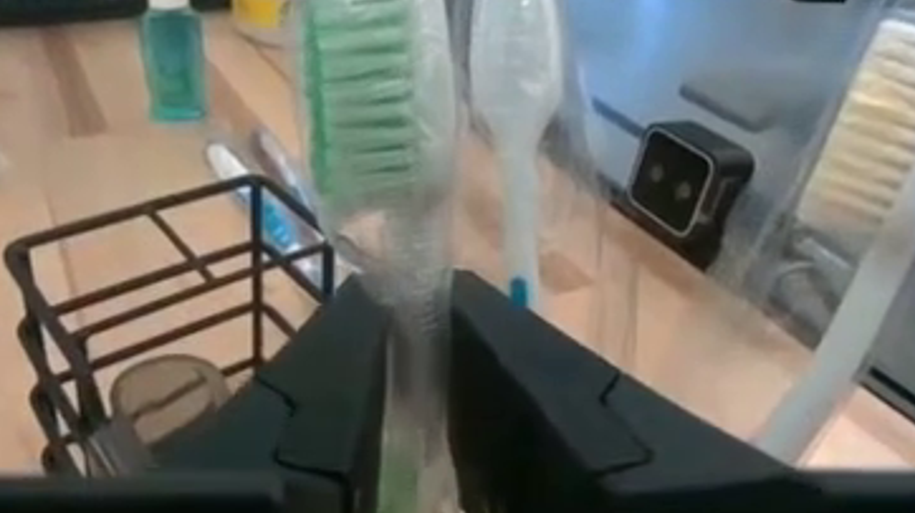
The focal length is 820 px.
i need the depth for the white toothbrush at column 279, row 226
I'd estimate 39.2 cm.

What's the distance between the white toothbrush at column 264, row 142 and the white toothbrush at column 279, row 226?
About 9.3 cm, straight-line.

